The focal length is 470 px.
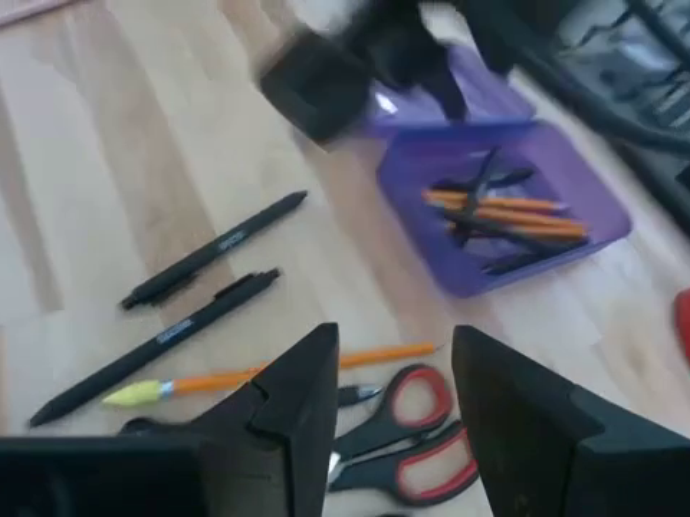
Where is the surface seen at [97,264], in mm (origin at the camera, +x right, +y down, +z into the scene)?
(-136, 4, 258)

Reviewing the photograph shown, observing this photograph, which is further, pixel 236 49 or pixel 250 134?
pixel 236 49

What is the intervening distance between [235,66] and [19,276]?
23.5 cm

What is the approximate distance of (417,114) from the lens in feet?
1.44

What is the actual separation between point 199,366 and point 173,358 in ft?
0.05

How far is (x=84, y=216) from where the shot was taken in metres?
0.27

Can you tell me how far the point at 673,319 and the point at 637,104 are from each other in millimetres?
2899

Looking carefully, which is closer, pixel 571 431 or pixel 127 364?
pixel 571 431

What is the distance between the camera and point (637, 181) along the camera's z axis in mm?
536

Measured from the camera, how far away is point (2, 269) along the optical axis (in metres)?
0.24

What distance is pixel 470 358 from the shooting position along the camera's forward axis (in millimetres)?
92

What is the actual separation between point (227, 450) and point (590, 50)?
3494mm

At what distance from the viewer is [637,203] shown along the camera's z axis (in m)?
0.51

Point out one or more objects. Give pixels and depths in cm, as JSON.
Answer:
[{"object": "scissors", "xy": [394, 430], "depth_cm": 25.8}]

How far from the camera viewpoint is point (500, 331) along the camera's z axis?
33.7 centimetres

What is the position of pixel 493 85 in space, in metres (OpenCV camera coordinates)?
(0.157, -0.182, 0.488)

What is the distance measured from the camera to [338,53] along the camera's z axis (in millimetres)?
197

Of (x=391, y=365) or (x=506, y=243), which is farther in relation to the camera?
(x=506, y=243)
